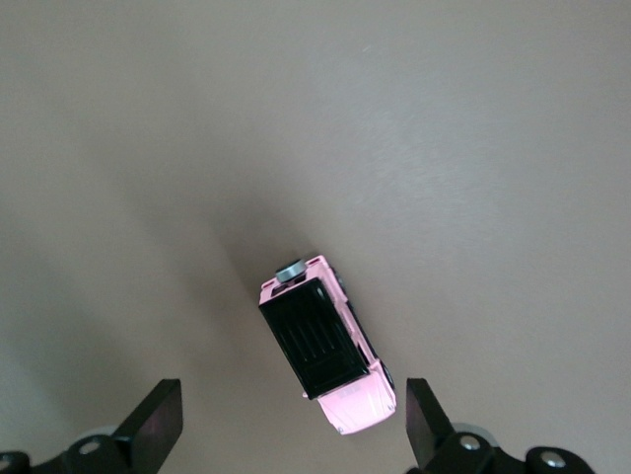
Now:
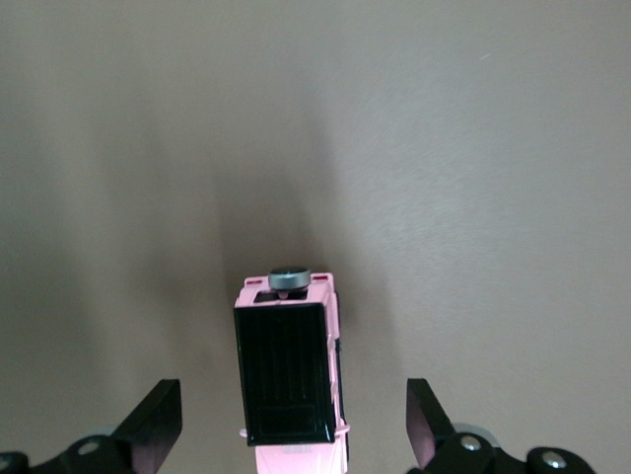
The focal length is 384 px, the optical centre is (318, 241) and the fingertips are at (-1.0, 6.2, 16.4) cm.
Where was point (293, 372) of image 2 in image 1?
[318, 334]
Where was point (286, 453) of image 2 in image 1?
[343, 397]
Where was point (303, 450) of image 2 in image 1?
[353, 390]
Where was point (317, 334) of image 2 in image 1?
[325, 301]
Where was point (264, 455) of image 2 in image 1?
[327, 404]
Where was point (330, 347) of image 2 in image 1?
[340, 307]
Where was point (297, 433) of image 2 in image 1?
[339, 376]
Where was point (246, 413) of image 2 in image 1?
[298, 376]
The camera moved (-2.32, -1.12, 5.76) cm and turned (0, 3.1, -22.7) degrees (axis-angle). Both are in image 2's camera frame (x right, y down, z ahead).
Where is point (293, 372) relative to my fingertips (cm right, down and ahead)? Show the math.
In image 1: (318, 334)
Lens distortion: small
Without the rotation = (318, 334) rotated by (0, -3.1, 22.7) degrees = (262, 323)
Parallax in y = 323 - 372 = -49 px
Pixels from centre = 323 - 241 = 82 px
Depth = (focal length × move down - pixels from centre × move ahead) / parallax = (384 × (-1.12) - 82 × 5.76) / (-49) = (-430.08 - 472.32) / (-49) = -902.4 / (-49) = 18.4 cm
Right of the camera = (x - centre x) × depth / focal length = (293 - 318) × 18.4 / 384 = -1.2 cm
Down from the camera = (y - centre y) × depth / focal length = (372 - 241) × 18.4 / 384 = 6.3 cm
Offset = (right, down, depth) - fingertips = (-1.2, 6.3, 18.4) - (-1.0, 6.2, 16.4) = (-0.2, 0.1, 2.0) cm
Between the fingers? no
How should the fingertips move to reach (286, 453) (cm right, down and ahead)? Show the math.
In image 1: (343, 397)
Lens distortion: small
Without the rotation = (343, 397) rotated by (0, -3.1, 22.7) degrees = (260, 391)
Parallax in y = 391 - 453 = -62 px
Pixels from centre = 391 - 241 = 150 px
Depth = (focal length × move down - pixels from centre × move ahead) / parallax = (384 × (-1.12) - 150 × 5.76) / (-62) = (-430.08 - 864) / (-62) = -1294.08 / (-62) = 20.9 cm
Right of the camera = (x - centre x) × depth / focal length = (286 - 318) × 20.9 / 384 = -1.7 cm
Down from the camera = (y - centre y) × depth / focal length = (453 - 241) × 20.9 / 384 = 11.5 cm
Offset = (right, down, depth) - fingertips = (-1.7, 11.5, 20.9) - (-1.0, 6.2, 16.4) = (-0.7, 5.3, 4.5) cm
Between the fingers? no
